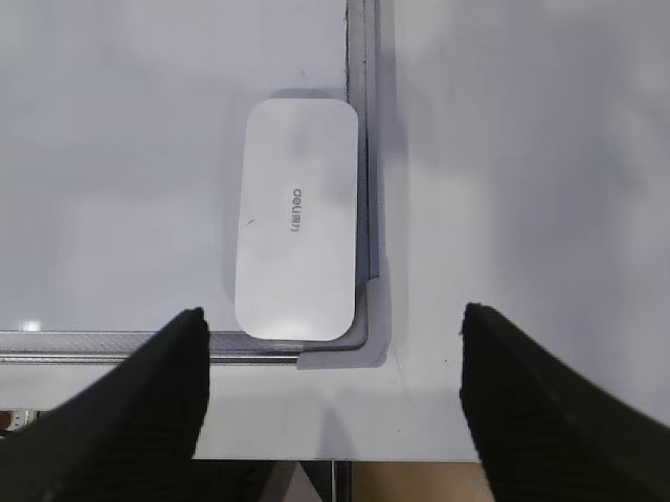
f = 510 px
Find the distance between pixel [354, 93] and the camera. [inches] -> 12.0 in
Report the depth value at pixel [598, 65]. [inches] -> 12.2 in
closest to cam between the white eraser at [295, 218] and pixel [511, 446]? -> pixel [511, 446]
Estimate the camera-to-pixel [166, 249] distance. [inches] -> 11.7 in
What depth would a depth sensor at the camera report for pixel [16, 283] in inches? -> 11.5 in
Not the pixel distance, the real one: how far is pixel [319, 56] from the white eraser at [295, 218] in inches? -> 4.4 in
